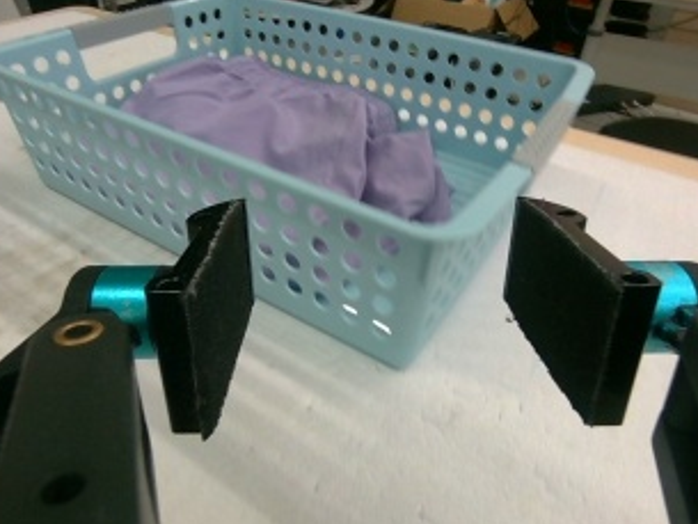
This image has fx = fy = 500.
The z-distance from the camera to the spot at pixel 458,294 is 25.6cm.
The depth of the spot at pixel 122,147 is 23.5cm.
The spot at pixel 35,257 sits deeper in the scene than the spot at pixel 426,376, by 4.5cm.
The camera is separated from the spot at pixel 90,211 by 29.8cm.
Ranking the spot at pixel 410,17 and the spot at pixel 321,53 by depth, the farther comes out as the spot at pixel 410,17.
Between the spot at pixel 458,294 and the spot at pixel 410,17, the distance is 244.2cm.
